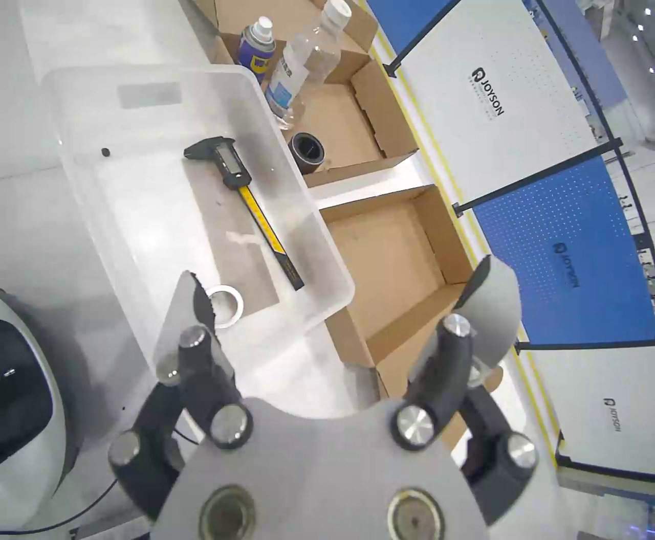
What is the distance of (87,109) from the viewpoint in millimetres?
221

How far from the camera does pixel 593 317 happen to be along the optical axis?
182.4 cm

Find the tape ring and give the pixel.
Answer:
(225, 306)

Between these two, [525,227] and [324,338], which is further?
[525,227]

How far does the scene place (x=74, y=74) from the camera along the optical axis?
0.604ft

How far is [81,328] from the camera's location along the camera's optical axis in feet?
0.72

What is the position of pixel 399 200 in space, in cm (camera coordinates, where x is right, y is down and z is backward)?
(14.5, -12.2, -49.3)

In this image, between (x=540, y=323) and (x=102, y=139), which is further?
(x=540, y=323)

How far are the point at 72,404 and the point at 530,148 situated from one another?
8.426 feet

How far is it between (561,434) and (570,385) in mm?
841

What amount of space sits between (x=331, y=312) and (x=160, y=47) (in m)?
0.44

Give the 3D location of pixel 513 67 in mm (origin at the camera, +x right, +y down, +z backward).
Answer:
(1350, -1408, -1661)

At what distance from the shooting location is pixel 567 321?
198.4cm

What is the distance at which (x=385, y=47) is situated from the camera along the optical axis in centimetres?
226.9

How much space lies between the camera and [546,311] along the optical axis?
2.09 meters

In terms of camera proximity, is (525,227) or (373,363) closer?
(373,363)

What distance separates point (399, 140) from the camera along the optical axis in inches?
19.24

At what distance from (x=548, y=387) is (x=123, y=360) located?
330.8cm
